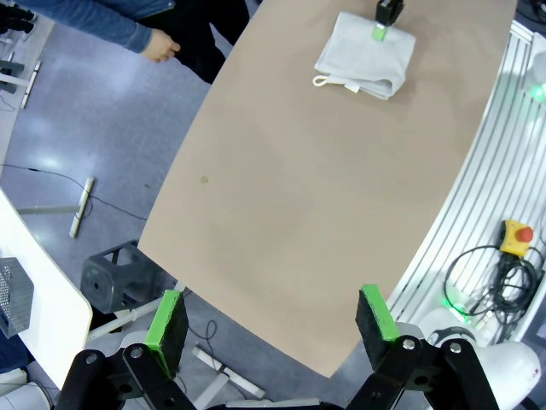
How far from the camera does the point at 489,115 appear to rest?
654mm

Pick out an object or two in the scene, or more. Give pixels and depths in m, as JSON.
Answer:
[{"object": "cream-beige towel", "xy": [366, 53], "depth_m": 0.609}, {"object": "tabletop", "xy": [281, 214], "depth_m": 0.673}]

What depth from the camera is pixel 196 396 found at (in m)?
1.740

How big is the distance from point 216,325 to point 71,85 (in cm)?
218.2

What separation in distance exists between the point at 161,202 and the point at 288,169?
33.7 centimetres

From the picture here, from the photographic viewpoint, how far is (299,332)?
66.9cm

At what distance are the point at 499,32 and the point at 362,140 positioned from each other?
0.476 meters

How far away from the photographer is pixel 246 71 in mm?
685

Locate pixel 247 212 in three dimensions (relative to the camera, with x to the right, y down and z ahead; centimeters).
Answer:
(-5.6, 0.3, 69.4)

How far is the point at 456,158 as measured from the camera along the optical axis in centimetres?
56.8

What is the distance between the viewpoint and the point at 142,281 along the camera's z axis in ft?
5.896

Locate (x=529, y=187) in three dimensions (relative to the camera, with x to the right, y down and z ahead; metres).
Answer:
(0.694, -0.064, 0.629)

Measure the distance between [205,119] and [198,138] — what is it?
0.051 m

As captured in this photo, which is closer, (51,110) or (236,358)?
(236,358)

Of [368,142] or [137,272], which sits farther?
[137,272]

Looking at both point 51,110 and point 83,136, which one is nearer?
point 83,136

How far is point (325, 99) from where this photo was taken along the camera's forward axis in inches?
25.15

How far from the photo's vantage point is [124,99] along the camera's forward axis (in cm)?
185.2
